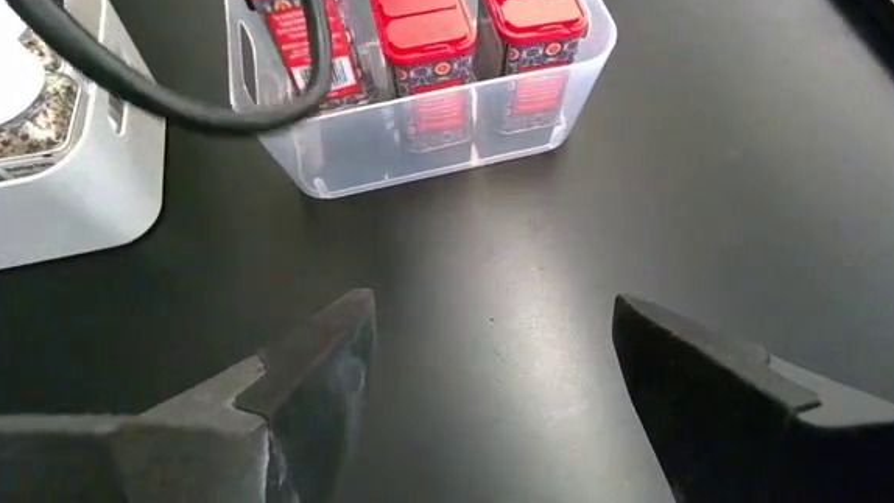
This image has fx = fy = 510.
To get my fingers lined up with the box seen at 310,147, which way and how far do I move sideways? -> Left 79 millimeters.
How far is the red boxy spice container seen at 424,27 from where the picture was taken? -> About 249 millimeters.
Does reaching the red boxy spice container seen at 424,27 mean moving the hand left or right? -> Left.
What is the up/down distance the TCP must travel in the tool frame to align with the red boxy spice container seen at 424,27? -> Up 59 millimeters.
